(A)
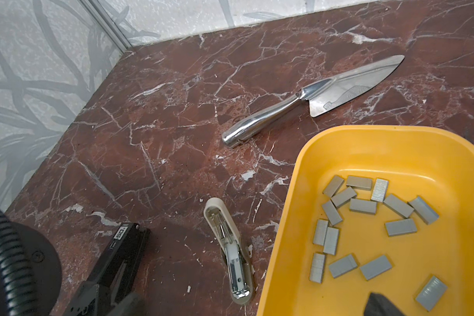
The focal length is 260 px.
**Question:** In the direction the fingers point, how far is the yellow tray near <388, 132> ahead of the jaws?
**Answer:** 0.189 m

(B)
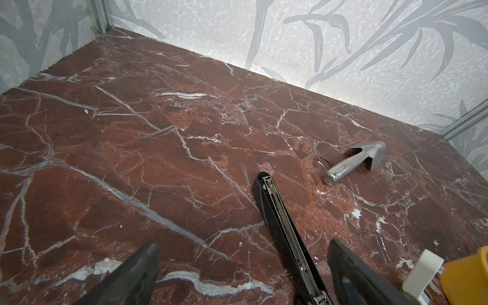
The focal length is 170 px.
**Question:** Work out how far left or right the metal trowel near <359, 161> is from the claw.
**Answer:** right by 0.228 m

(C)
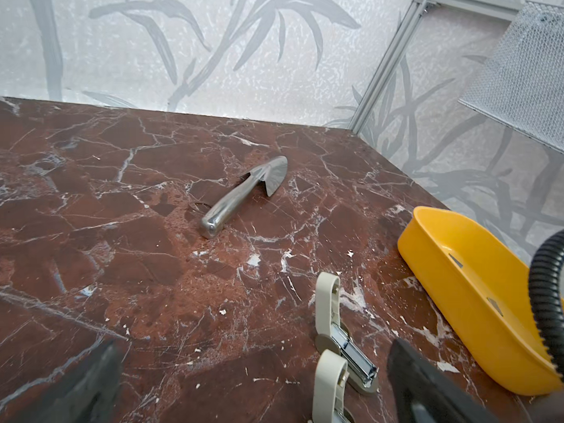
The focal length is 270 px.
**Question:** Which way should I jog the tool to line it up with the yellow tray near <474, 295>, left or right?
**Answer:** right

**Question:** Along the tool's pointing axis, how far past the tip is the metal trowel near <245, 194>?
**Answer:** 0.280 m

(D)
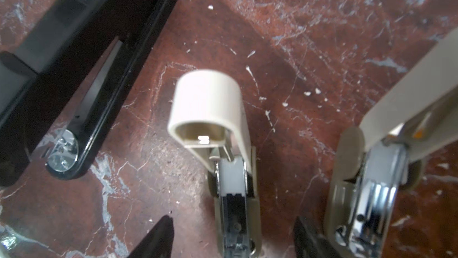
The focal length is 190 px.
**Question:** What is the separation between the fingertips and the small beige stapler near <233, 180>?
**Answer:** 0.020 m

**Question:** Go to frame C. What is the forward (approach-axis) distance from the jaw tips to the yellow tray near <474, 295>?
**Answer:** 0.173 m

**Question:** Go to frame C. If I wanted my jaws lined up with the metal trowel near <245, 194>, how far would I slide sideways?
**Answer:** left by 0.007 m

